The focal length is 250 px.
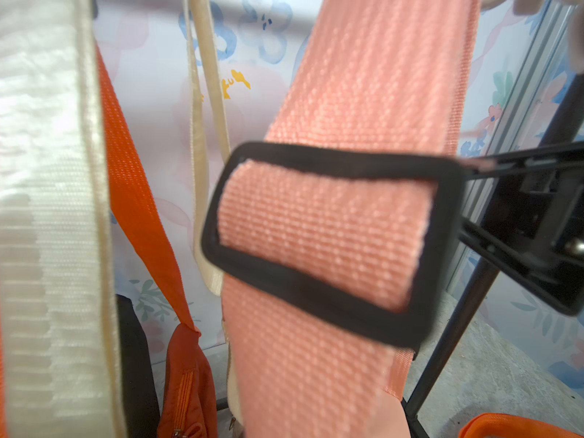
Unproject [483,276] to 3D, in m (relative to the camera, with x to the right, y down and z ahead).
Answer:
(0.196, 0.056, 0.262)

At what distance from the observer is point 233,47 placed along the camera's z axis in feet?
0.963

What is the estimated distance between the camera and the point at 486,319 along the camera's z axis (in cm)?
63.2

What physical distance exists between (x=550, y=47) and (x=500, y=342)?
532 mm

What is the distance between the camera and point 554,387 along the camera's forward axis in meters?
0.457

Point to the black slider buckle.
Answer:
[325, 246]

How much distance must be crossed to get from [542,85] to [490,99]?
0.284ft

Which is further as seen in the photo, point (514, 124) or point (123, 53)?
point (514, 124)

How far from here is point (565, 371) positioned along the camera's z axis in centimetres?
50.8

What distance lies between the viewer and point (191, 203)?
1.128ft

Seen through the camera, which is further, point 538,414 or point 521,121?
point 521,121

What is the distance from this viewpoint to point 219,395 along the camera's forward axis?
37.7 cm

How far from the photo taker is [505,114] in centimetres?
52.8

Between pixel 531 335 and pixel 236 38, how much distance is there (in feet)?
2.538

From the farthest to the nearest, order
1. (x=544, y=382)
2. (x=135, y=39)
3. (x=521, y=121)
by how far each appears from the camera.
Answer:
(x=521, y=121), (x=544, y=382), (x=135, y=39)

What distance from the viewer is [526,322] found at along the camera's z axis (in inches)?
21.95

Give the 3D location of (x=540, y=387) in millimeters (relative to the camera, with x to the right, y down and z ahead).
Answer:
(442, 281, 454)

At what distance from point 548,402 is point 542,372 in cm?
6.3
